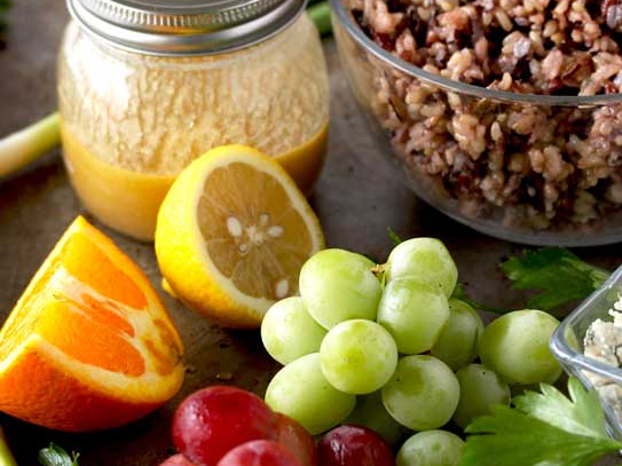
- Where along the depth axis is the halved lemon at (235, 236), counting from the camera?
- 23.4 inches
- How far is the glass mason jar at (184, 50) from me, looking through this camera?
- 23.7 inches
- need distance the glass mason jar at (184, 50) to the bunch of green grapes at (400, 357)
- 4.6 inches
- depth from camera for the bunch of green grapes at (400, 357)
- 21.8 inches
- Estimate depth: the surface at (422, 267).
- 22.0 inches
